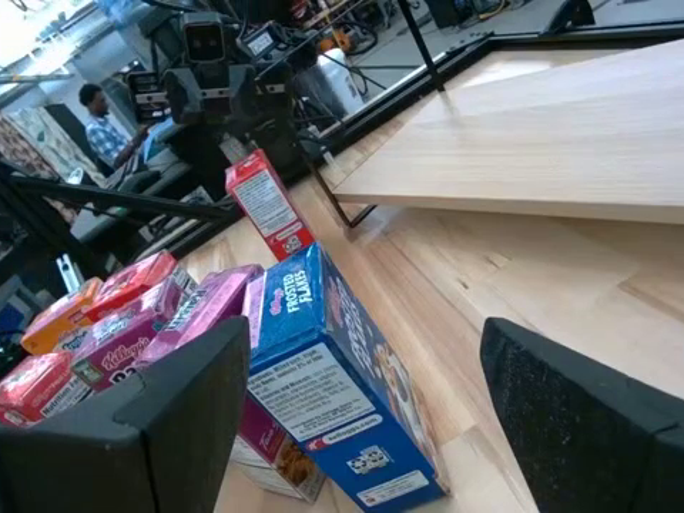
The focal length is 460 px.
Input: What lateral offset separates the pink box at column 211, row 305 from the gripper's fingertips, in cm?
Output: 6.7cm left.
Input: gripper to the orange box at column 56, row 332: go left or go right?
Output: The answer is left.
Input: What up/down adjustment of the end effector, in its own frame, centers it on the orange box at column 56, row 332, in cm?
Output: Move the gripper 12.4cm down.
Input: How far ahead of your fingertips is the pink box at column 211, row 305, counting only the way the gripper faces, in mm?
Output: The pink box at column 211, row 305 is 115mm ahead.
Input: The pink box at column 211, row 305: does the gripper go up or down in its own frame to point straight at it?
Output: You'd move down.
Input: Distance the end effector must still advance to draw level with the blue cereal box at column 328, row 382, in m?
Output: 0.052m.
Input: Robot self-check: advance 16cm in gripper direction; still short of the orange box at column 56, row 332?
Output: Yes
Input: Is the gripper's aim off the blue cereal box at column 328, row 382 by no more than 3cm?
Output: No
